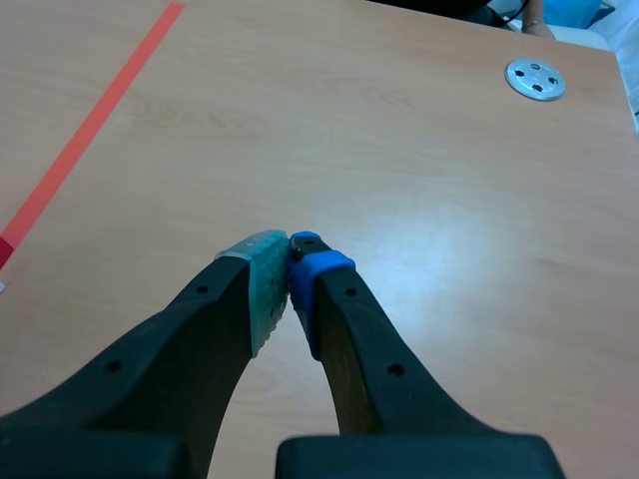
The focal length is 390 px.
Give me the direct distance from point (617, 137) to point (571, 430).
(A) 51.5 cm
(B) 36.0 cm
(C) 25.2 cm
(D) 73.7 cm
B
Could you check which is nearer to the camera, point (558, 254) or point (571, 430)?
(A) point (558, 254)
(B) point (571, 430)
B
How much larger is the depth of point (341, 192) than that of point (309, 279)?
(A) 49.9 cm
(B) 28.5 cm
B
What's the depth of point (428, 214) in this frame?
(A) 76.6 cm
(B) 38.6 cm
B
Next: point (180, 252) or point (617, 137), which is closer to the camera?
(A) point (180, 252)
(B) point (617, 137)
A
